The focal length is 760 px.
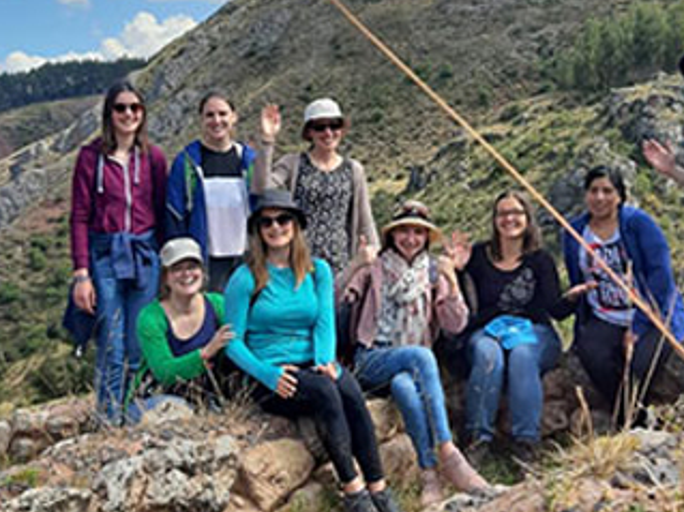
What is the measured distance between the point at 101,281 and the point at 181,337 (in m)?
0.66

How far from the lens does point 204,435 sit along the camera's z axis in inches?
198

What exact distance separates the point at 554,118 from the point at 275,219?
48.4 metres

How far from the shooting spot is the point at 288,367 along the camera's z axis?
199 inches

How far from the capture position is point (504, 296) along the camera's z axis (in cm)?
575

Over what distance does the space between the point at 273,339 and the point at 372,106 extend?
2619 inches

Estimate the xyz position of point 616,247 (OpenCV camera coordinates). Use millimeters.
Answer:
(2004, -63, 5411)

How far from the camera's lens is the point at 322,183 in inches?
224

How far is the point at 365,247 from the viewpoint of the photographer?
554cm

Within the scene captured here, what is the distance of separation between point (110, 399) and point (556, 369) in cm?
359

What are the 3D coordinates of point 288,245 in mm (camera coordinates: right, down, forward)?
(-363, -74, 5273)

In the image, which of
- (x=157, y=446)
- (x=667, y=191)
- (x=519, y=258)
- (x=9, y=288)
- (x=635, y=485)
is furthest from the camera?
(x=9, y=288)

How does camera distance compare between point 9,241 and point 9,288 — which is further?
point 9,241

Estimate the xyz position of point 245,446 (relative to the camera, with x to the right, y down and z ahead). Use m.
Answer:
(-0.65, 1.29, 5.21)

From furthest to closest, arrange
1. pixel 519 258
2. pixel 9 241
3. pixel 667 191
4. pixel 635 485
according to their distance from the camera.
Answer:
1. pixel 9 241
2. pixel 667 191
3. pixel 519 258
4. pixel 635 485

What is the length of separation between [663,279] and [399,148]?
57.9m

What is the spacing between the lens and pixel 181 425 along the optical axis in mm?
5096

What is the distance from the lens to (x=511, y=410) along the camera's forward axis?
218 inches

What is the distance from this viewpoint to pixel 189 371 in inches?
209

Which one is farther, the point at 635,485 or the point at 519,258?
the point at 519,258

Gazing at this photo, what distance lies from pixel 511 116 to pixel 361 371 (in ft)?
187

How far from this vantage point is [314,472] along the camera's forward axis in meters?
5.56

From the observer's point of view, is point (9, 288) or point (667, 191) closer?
point (667, 191)
